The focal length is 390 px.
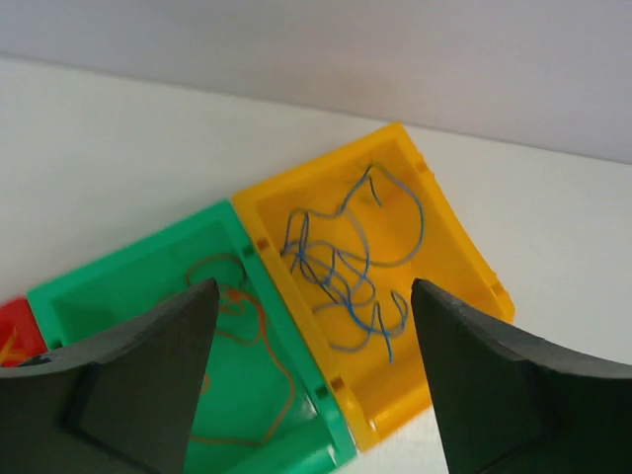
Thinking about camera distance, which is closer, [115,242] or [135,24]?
[135,24]

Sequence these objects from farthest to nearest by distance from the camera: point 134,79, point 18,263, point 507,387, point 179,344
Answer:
point 134,79 > point 18,263 > point 179,344 > point 507,387

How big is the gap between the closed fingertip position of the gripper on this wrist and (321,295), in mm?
148

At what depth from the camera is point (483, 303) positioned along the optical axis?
0.247 meters

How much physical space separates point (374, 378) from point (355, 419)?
0.073m

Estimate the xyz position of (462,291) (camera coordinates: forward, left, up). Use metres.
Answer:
(0.262, -0.098, -0.033)

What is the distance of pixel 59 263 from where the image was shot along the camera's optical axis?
0.943ft

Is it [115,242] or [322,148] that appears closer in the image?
[115,242]

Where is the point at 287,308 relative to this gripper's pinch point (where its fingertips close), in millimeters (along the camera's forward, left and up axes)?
(70, 16, -20)

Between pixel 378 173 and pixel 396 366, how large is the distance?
5.64 inches

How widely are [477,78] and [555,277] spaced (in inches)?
6.92

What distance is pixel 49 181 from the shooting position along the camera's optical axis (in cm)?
30.0

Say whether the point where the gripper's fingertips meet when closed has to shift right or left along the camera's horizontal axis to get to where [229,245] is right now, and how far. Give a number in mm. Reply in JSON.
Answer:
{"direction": "left", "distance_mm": 51}

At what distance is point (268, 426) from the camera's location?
273 millimetres

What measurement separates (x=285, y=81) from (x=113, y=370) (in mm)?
273

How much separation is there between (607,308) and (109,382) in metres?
0.375

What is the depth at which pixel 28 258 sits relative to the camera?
0.939 ft

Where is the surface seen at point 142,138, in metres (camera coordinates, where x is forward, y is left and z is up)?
(0.314, 0.143, 0.085)

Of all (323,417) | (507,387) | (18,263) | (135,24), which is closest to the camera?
(507,387)

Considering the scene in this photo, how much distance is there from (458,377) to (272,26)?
0.238 metres

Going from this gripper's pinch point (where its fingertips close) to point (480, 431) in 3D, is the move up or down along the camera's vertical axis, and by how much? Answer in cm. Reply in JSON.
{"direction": "down", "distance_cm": 2.6}

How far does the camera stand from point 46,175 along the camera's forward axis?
0.301m

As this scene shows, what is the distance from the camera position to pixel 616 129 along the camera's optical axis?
1.005 feet

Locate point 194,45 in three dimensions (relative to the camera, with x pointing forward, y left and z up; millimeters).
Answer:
(277, 90, 142)

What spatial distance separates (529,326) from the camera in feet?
1.018

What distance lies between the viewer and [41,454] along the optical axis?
60 mm

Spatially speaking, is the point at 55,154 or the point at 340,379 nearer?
the point at 340,379
